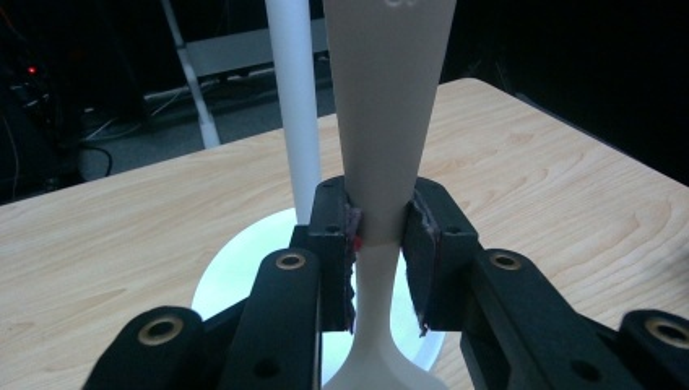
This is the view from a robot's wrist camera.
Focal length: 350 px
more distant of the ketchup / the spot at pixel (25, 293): Not in the image.
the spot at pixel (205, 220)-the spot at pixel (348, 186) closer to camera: The spot at pixel (348, 186).
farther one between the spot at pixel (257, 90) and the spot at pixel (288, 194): The spot at pixel (257, 90).
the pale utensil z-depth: 7.1 centimeters.
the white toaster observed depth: Not in this picture.
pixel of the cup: Not in view.
